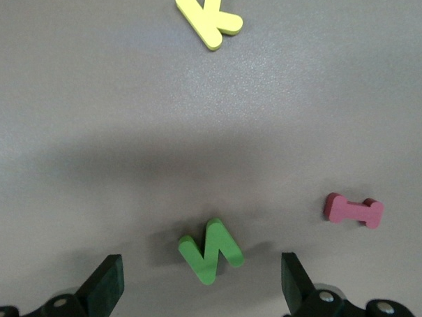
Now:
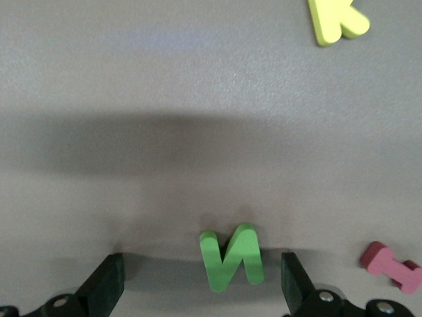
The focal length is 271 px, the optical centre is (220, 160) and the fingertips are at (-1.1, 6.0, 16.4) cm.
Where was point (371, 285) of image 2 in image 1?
[340, 234]
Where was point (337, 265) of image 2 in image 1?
[305, 226]
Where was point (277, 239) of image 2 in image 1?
[243, 222]
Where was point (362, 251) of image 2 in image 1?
[322, 206]
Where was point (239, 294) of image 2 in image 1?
[228, 278]
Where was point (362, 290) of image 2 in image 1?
[334, 240]
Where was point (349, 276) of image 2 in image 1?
[318, 233]
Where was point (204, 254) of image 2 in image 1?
[186, 255]
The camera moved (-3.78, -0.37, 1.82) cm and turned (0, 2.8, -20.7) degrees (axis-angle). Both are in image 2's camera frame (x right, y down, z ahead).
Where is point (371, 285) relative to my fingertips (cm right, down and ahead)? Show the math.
Same point in image 1: (340, 234)
Lens distortion: small
Corrected for the turn = (340, 234) rotated by (0, -2.8, 20.7) degrees = (292, 267)
Parallax in x = 292 − 371 = -79 px
Pixels from centre = 292 − 220 = 72 px
Depth = (focal length × move right − pixels from centre × move ahead) / parallax = (271 × (-3.78) − 72 × 1.82) / (-79) = (-1024.38 − 131.04) / (-79) = -1155.42 / (-79) = 14.6 cm
Right of the camera ≈ 8.3 cm
Down from the camera ≈ 6.9 cm
Offset = (right, down, depth) − fingertips = (8.3, 6.9, 14.6) − (-1.1, 6.0, 16.4) = (9.4, 0.9, -1.8) cm
Would the fingertips close on that exact spot? no
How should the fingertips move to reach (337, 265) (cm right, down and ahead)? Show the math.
Same point in image 1: (305, 226)
Lens distortion: small
Corrected for the turn = (305, 226) rotated by (0, -2.8, 20.7) degrees = (263, 248)
Parallax in x = 263 − 337 = -74 px
Pixels from centre = 263 − 220 = 43 px
Depth = (focal length × move right − pixels from centre × move ahead) / parallax = (271 × (-3.78) − 43 × 1.82) / (-74) = (-1024.38 − 78.26) / (-74) = -1102.64 / (-74) = 14.9 cm
Right of the camera = (x − centre x) × depth / focal length = (337 − 220) × 14.9 / 271 = 6.4 cm
Down from the camera = (y − centre y) × depth / focal length = (265 − 160) × 14.9 / 271 = 5.8 cm
Offset = (right, down, depth) − fingertips = (6.4, 5.8, 14.9) − (-1.1, 6.0, 16.4) = (7.5, -0.2, -1.5) cm
Would the fingertips close on that exact spot? no
